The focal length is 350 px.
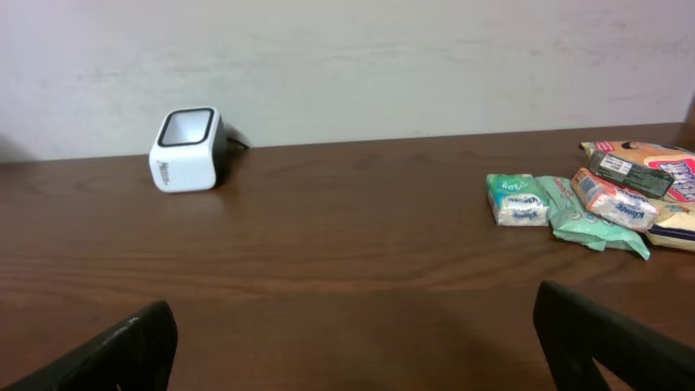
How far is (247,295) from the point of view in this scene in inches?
12.86

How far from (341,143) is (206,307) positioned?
370mm

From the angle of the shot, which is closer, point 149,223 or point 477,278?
point 477,278

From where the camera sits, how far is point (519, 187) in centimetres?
40.0

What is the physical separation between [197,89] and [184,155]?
148 mm

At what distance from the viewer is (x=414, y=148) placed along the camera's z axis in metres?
0.580

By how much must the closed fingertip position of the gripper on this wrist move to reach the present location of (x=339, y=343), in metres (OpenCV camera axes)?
(-0.004, 0.084, 0.183)

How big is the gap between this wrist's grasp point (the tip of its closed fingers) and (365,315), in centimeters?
21.7

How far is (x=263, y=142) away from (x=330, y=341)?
0.393 meters

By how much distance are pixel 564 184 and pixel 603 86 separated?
10.17 inches

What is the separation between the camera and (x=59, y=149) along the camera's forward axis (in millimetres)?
609

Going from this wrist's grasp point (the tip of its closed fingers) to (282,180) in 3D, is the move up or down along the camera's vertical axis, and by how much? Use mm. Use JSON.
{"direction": "up", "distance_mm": 54}

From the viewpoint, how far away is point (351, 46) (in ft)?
1.655

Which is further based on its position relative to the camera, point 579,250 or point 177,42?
point 177,42

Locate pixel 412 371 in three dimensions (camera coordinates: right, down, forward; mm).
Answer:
(49, 129, 254)

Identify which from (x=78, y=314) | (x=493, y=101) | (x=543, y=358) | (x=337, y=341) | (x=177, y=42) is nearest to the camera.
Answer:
(x=543, y=358)

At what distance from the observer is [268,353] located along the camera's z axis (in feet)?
0.900

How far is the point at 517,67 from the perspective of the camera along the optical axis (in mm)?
528

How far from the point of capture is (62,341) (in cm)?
29.6

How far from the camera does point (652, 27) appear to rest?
0.495 m

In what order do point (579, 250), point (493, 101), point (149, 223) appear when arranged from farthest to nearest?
point (493, 101)
point (149, 223)
point (579, 250)

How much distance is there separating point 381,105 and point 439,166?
13.3 centimetres

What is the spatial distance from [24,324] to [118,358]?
35.6 cm

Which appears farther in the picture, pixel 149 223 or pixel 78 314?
pixel 149 223

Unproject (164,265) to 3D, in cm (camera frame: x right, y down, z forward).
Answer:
(-19.0, 7.6, 37.0)

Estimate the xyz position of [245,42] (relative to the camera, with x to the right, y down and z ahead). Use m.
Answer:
(-0.142, -0.218, 0.506)

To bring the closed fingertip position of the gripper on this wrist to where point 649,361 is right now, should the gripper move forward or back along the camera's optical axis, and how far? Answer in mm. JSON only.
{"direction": "back", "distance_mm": 36}
